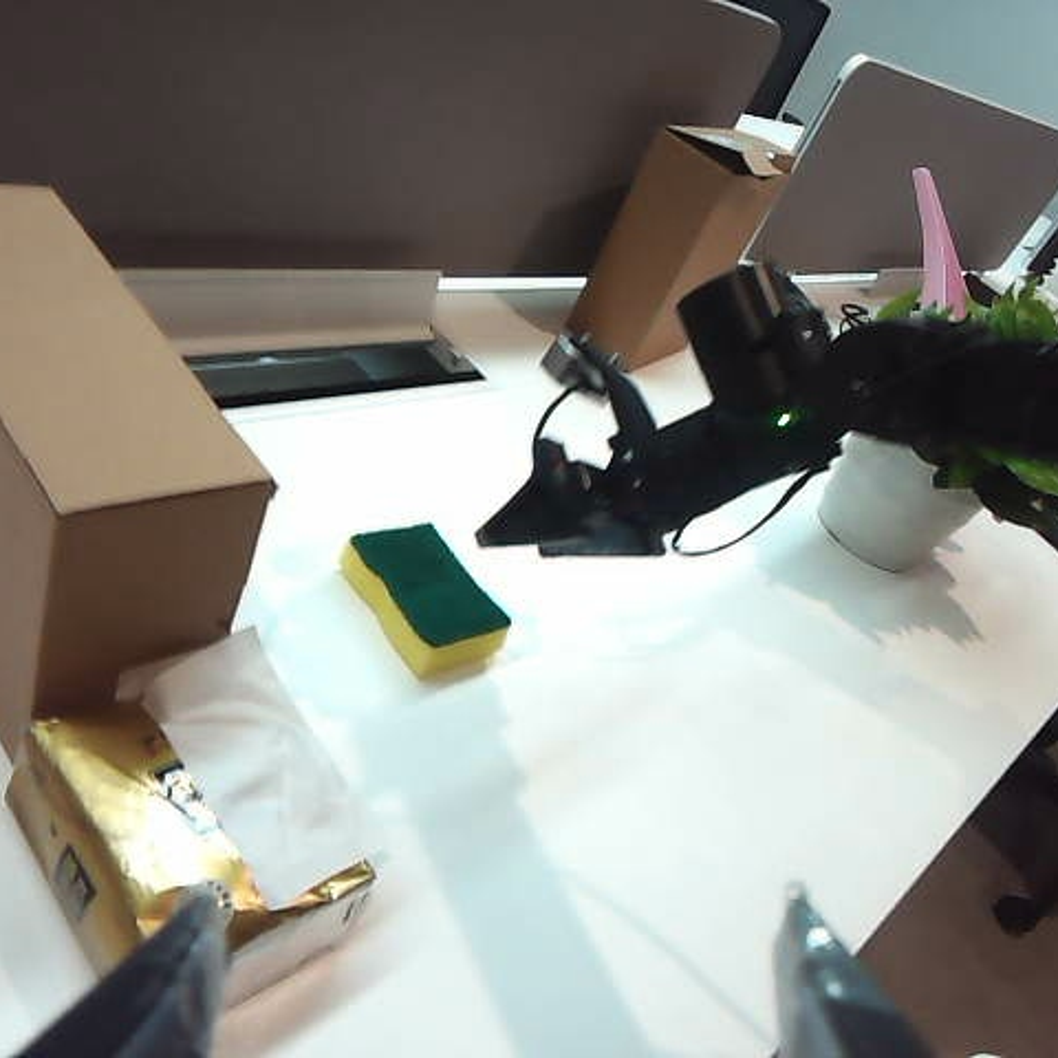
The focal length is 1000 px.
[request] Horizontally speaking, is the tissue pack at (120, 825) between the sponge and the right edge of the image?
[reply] No.
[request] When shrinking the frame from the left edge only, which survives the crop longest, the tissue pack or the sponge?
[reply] The sponge.
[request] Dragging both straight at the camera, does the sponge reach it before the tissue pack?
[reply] No.
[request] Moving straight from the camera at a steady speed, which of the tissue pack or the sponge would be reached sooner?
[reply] The tissue pack.
